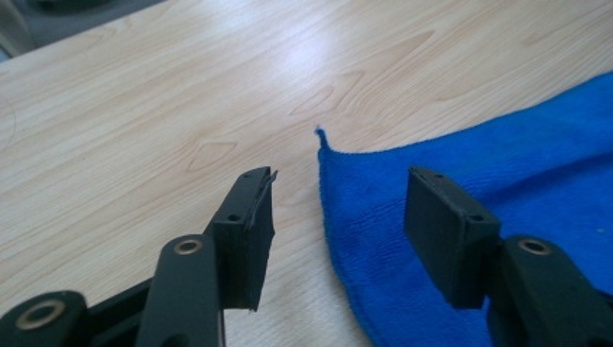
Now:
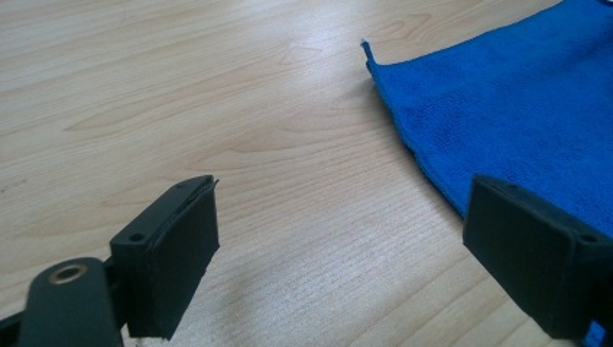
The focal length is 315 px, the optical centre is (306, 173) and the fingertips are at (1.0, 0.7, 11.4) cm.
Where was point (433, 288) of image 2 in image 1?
out of view
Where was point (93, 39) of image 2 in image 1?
out of view
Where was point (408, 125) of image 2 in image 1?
[342, 243]
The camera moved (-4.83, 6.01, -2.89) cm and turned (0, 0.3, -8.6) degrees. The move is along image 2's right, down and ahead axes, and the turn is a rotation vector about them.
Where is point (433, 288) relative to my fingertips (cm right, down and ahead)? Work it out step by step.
In image 1: out of view, so can't triangulate
Depth by eye: about 12.7 cm
Right of the camera = (x - centre x) * depth / focal length = (433 - 306) * 12.7 / 315 = 5.1 cm
Down from the camera = (y - centre y) * depth / focal length = (288 - 173) * 12.7 / 315 = 4.6 cm
From the fingertips = (right, down, depth) - fingertips = (5.1, 4.6, 12.7) - (1.0, 0.7, 11.4) = (4.1, 3.9, 1.3) cm
Between the fingers? no
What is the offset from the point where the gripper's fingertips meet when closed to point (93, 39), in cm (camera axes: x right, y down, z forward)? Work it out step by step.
In image 1: out of view, so can't triangulate
Depth by eye: about 20.8 cm
Right of the camera: about -14.3 cm
Down from the camera: about -9.0 cm
From the fingertips = (right, down, depth) - fingertips = (-14.3, -9.0, 20.8) - (1.0, 0.7, 11.4) = (-15.3, -9.7, 9.4) cm
Between the fingers? no
